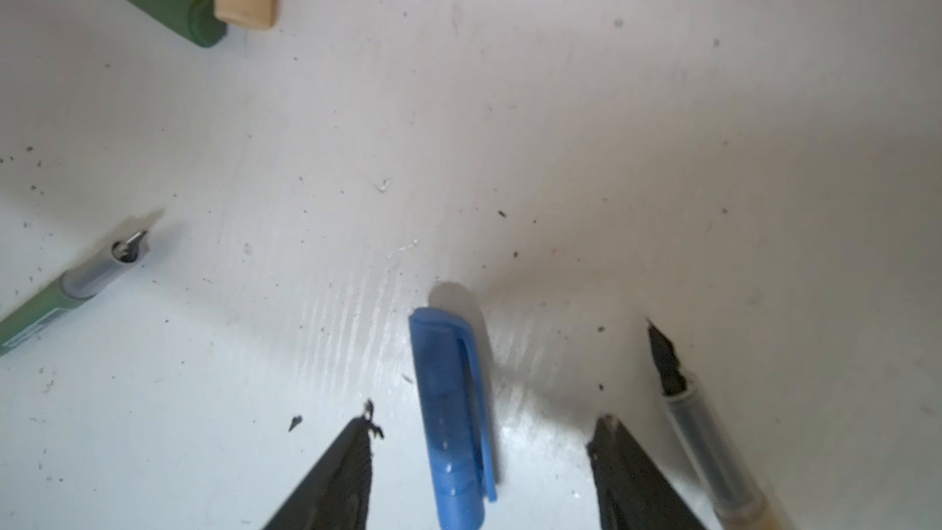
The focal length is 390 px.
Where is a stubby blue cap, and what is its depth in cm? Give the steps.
Location: (454, 422)
Edge pixels: (423, 427), (489, 416)
Apparent span = sqrt((489 - 423)**2 + (427 - 416)**2) = 67 px
Physical span ~ 1.8 cm
Distance = focal length * physical span / apparent span = 390 * 1.8 / 67 = 10.5 cm
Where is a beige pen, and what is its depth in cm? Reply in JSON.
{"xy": [722, 472], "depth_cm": 9.0}
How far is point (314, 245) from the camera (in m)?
0.118
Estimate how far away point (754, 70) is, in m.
0.083
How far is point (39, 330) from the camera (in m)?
0.151
